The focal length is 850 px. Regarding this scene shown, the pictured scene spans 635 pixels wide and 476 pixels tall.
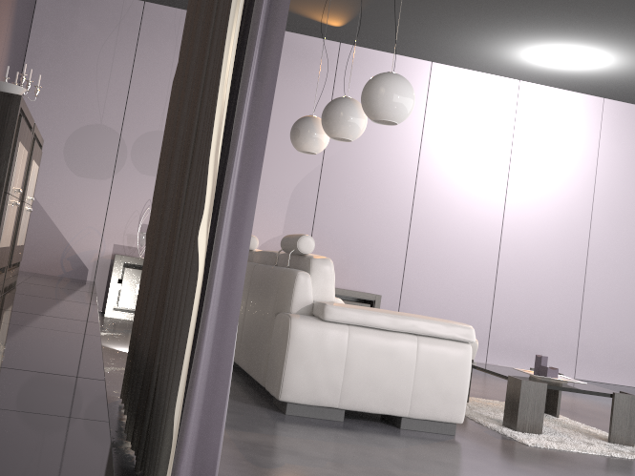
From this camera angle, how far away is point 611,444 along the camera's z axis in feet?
15.6

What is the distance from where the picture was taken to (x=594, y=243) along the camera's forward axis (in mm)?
9195

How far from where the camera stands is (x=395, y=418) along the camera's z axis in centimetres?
423

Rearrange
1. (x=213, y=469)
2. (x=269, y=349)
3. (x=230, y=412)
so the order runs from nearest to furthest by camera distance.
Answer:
(x=213, y=469) → (x=230, y=412) → (x=269, y=349)

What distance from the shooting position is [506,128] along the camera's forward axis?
8.94 meters

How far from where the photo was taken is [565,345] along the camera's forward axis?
910cm

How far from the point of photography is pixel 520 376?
16.3 ft

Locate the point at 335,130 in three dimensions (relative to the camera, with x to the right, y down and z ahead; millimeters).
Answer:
(119, -704, 5497)

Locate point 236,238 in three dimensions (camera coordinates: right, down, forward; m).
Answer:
(-0.23, 0.00, 2.39)

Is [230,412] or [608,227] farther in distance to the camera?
[608,227]

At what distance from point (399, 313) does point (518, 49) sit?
450 centimetres

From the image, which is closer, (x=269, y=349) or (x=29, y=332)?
(x=29, y=332)

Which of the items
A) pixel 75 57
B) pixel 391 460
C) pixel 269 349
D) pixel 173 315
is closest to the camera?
pixel 173 315

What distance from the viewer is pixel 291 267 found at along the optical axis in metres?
4.66

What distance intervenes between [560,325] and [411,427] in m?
5.33

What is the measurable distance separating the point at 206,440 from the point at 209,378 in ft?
0.55

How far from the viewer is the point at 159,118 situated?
7997 millimetres

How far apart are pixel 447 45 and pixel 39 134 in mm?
3975

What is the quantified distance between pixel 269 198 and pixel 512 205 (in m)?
2.58

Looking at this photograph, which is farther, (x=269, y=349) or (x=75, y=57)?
(x=75, y=57)

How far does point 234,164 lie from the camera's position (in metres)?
2.37

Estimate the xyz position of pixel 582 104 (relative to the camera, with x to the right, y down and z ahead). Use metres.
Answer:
(2.85, -1.44, 9.17)

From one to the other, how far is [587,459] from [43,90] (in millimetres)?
5732
